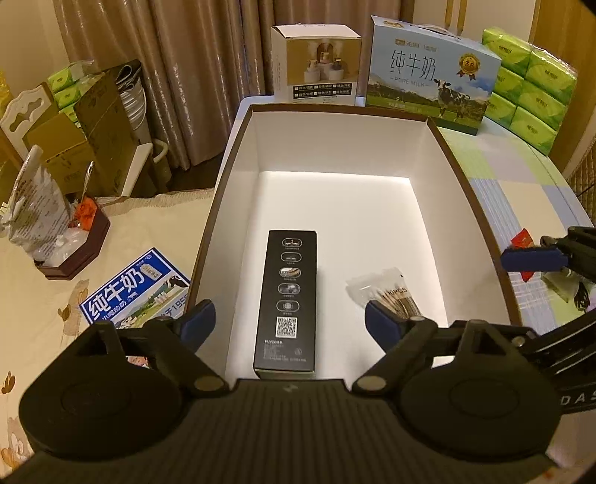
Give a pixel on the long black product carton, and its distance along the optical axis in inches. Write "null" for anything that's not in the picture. column 287, row 298, 8.3 in
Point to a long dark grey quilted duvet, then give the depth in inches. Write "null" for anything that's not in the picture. null
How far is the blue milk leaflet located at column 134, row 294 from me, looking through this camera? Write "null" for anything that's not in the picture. Maybe 18.8 in.
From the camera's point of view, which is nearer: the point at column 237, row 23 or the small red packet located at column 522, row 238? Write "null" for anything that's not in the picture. The small red packet located at column 522, row 238 is nearer.
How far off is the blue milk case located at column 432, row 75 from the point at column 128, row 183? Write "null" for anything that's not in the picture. I get 40.8 in.
